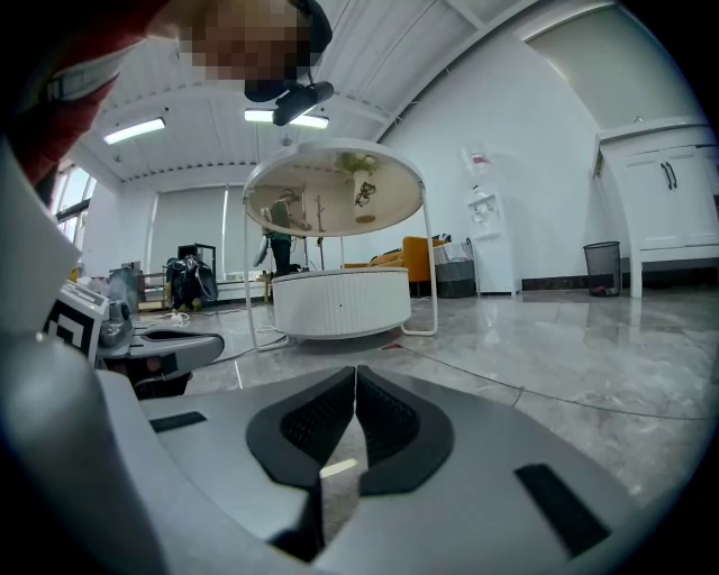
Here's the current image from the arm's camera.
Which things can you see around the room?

I can see a round table with a vase on it, an orange seat, a water dispenser, bins, a white cabinet and people.

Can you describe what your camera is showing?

My closed gripper jaws point towards a round white table in a bright room with a shiny tiled floor, with one person close by at the upper left and another standing further back.

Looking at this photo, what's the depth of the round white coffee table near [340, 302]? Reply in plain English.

36.4 centimetres from the camera.

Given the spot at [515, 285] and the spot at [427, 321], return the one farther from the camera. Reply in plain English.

The spot at [515, 285], by depth.

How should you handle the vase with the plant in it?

Grip it gently and keep it upright.

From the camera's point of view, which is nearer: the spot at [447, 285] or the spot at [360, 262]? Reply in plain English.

It's the spot at [447, 285].

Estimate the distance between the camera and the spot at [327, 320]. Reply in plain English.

About 36.3 centimetres from the camera.

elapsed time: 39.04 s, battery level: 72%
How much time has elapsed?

The elapsed time is 39.04 s.

